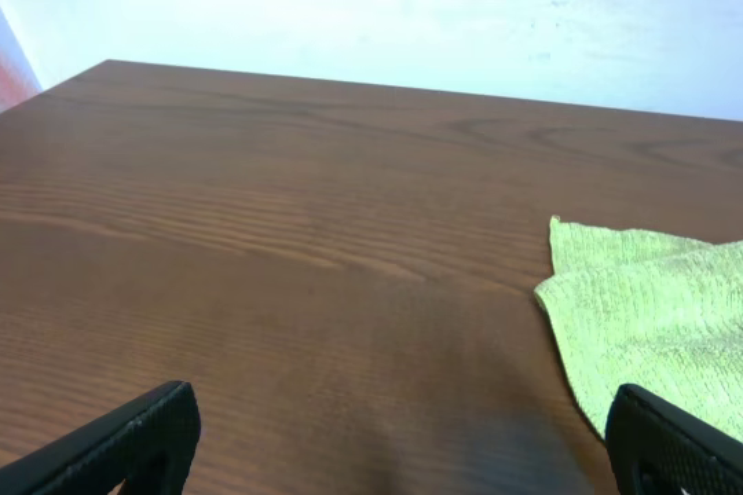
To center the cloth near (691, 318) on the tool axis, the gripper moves 0.195 m to the right and 0.100 m down.
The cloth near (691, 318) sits 0.281 m from the gripper's fingertips.
